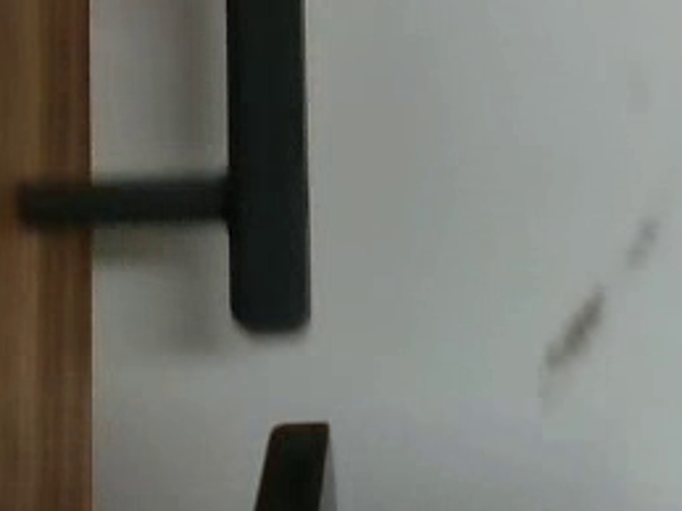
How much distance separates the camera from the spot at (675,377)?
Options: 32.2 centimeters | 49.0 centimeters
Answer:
32.2 centimeters
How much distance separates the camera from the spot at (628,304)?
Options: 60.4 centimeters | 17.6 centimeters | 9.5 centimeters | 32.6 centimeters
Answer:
32.6 centimeters
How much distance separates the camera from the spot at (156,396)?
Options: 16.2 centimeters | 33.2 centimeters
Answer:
33.2 centimeters
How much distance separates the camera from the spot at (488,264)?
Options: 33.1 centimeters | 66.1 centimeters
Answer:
33.1 centimeters
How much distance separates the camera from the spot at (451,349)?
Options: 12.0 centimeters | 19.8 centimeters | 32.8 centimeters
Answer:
32.8 centimeters
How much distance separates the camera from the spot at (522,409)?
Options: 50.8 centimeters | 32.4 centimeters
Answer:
32.4 centimeters
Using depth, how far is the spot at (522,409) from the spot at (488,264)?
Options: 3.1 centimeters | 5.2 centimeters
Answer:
3.1 centimeters
